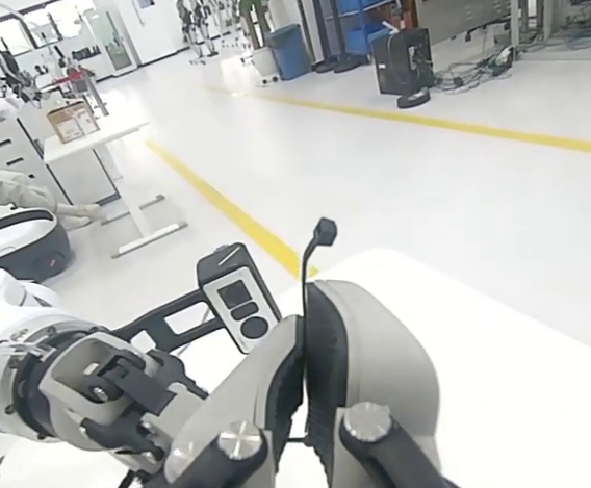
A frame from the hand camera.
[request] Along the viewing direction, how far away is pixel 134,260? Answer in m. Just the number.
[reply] 2.61
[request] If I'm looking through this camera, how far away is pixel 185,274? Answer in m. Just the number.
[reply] 2.31
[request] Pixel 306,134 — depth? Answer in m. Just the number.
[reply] 3.74
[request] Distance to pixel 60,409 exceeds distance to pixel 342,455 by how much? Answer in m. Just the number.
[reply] 0.12
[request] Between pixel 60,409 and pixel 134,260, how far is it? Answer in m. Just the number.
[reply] 2.54
